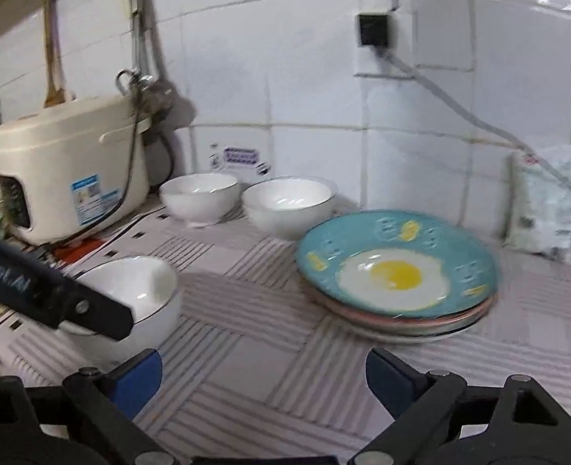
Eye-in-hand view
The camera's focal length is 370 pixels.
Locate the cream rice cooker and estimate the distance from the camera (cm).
[69, 173], 46.1cm
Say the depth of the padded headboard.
Padded headboard not found.
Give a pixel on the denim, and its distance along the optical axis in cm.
No denim in view.
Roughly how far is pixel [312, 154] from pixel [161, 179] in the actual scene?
30.1cm.
